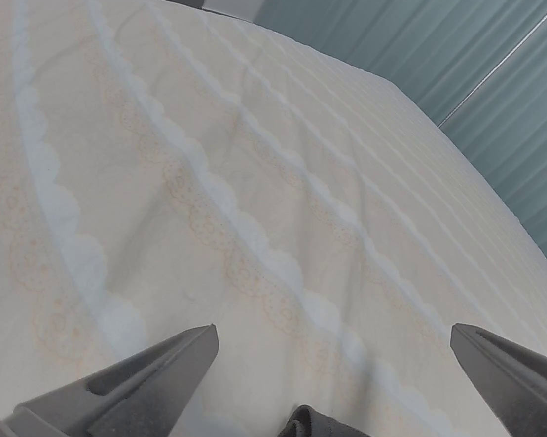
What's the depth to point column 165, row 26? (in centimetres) 23.9 cm
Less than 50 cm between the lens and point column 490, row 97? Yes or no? No
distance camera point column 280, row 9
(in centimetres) 158.4 cm
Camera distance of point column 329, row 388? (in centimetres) 10.4 cm
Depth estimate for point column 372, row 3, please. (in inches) 46.2 in
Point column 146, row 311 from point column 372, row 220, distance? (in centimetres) 17.3 cm
